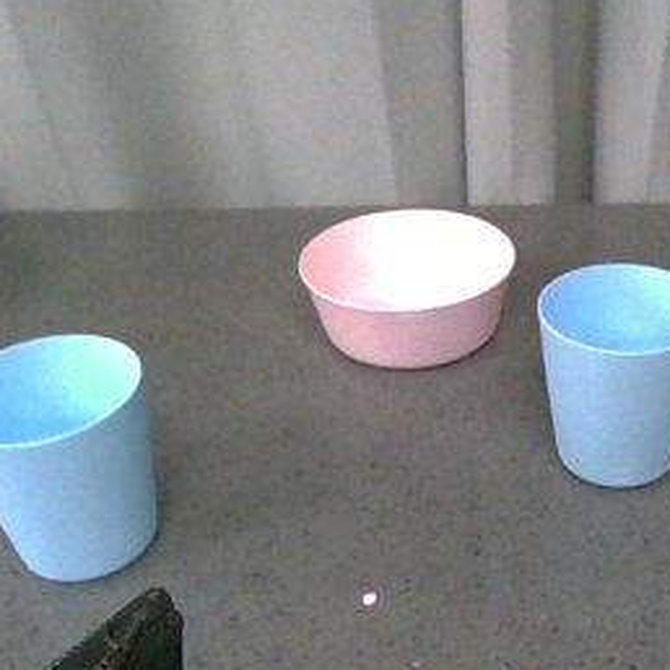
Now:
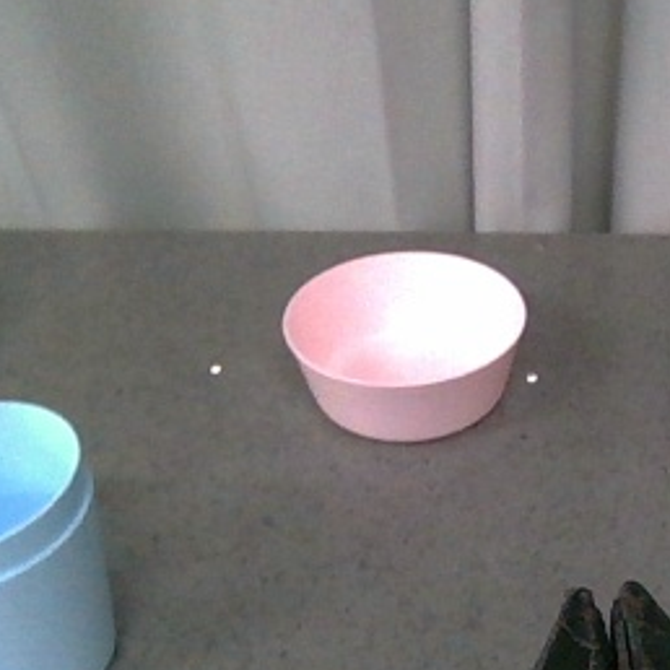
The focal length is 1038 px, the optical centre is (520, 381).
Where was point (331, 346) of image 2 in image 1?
[342, 283]
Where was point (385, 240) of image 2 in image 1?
[387, 207]
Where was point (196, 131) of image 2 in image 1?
[212, 116]
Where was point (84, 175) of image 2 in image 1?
[110, 159]
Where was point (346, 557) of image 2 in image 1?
[359, 459]
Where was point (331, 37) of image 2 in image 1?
[336, 26]
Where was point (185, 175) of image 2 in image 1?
[202, 158]
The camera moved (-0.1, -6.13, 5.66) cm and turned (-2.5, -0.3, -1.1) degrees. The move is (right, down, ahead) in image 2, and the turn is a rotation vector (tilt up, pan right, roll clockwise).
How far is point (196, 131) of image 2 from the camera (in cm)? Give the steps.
Match in image 1: (212, 116)
Lens distortion: small
Without the rotation = (212, 116) rotated by (2.5, 0.3, 1.1) degrees = (220, 62)
Shift in y = 62 - 131 = -69 px
Pixels from centre = 62 - 381 = -319 px
Depth = (focal length · move down - pixels from centre · move ahead) / shift = (1038 · (-6.13) - (-319) · 5.66) / (-69) = (-6362.94 - (-1805.54)) / (-69) = -4557.4 / (-69) = 66.0 cm
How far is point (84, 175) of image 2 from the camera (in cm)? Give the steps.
Match in image 1: (110, 159)
Lens distortion: small
Without the rotation = (110, 159) rotated by (2.5, 0.3, 1.1) degrees = (117, 104)
Shift in y = 104 - 175 = -71 px
Pixels from centre = 104 - 381 = -277 px
Depth = (focal length · move down - pixels from centre · move ahead) / shift = (1038 · (-6.13) - (-277) · 5.66) / (-71) = (-6362.94 - (-1567.82)) / (-71) = -4795.12 / (-71) = 67.5 cm
